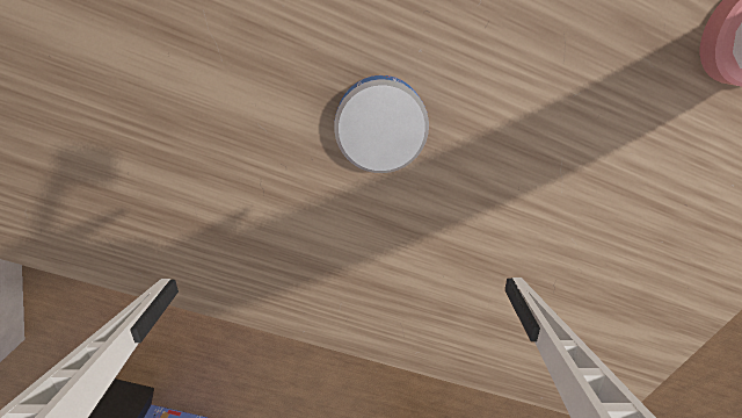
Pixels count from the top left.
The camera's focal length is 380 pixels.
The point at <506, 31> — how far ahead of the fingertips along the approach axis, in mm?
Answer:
268 millimetres.
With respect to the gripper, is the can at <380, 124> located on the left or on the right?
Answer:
Right.
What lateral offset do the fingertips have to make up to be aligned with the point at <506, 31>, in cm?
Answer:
Right by 12.8 centimetres.
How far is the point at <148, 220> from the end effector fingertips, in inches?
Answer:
14.9 inches.
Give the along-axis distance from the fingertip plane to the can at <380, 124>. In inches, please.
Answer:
9.3 inches.
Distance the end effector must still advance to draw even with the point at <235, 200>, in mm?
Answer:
272 millimetres.
